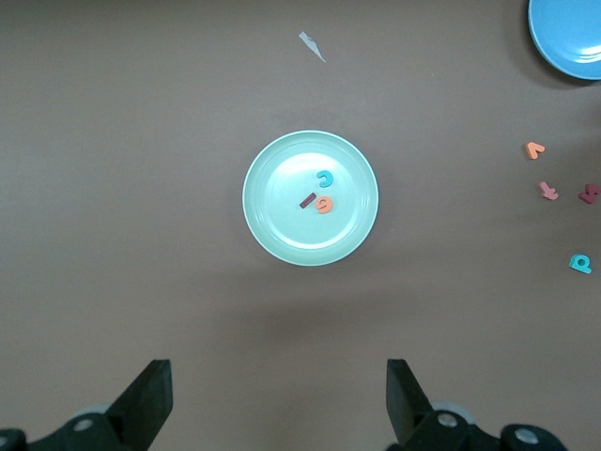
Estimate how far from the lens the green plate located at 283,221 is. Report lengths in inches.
About 21.7 in from the camera.
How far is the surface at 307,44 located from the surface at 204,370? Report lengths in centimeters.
Straight line: 52.9 cm.
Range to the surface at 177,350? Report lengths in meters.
It's roughly 0.584 m from the lens.
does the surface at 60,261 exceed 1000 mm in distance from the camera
no
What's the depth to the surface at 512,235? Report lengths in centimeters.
I'd estimate 55.6 cm.
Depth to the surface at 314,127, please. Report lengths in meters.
That's 0.542 m.
